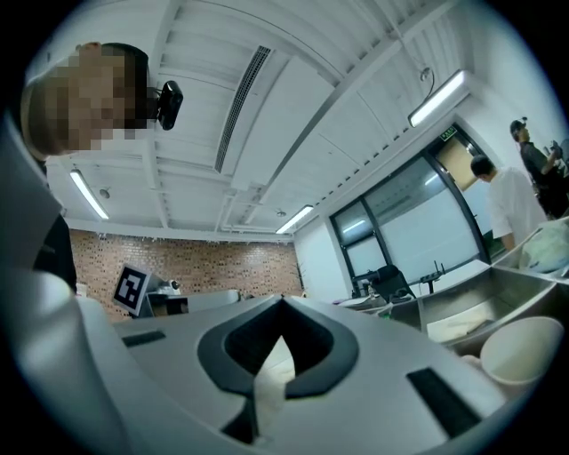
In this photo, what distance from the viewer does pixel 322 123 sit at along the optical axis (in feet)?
4.47

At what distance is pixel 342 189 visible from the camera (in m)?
2.84

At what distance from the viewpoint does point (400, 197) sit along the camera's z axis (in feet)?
7.13

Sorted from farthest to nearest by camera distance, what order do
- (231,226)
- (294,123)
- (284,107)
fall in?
(231,226)
(294,123)
(284,107)

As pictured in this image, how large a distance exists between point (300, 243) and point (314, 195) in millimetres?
1423

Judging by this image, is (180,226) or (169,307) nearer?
(169,307)

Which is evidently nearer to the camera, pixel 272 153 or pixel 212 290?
pixel 272 153

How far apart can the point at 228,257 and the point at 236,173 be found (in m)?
2.04

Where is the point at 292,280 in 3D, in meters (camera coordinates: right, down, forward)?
(0.208, 1.435, 3.483)

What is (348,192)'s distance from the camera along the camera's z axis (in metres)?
2.78

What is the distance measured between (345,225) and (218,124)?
10.476 ft

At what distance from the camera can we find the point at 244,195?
2.48 m

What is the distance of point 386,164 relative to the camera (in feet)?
7.04

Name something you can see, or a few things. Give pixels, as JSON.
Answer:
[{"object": "mug", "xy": [520, 351]}]

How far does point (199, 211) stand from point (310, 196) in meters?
2.50

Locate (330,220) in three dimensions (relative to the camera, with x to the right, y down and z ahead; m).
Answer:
(1.183, -0.171, 3.424)

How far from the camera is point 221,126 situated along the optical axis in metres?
1.32

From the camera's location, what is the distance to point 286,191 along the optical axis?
267.2 cm
